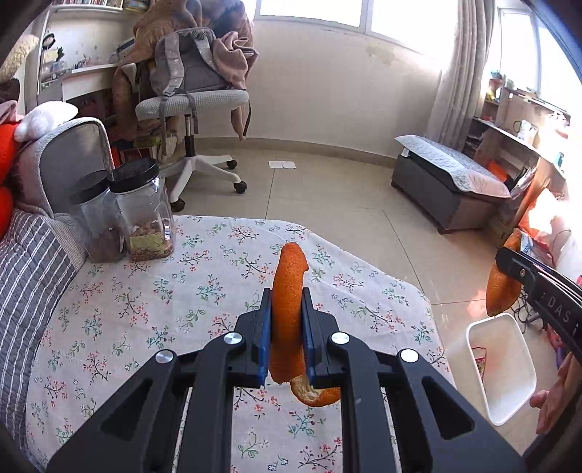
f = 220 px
Which is closer: the grey bench at (445,177), the floral tablecloth at (146,309)? Answer: The floral tablecloth
Which is closer: the backpack at (189,95), the long curled orange peel at (289,291)? Answer: The long curled orange peel
Which is closer: the spot at (419,222), the spot at (355,109)? Answer: The spot at (419,222)
Which is closer: the spot at (237,424), the spot at (246,284)? Answer: The spot at (237,424)
Which is closer: the spot at (412,164), the spot at (328,416)? Answer: The spot at (328,416)
Can you tell how far the spot at (363,234) is from the camera? Answer: 35.6 inches
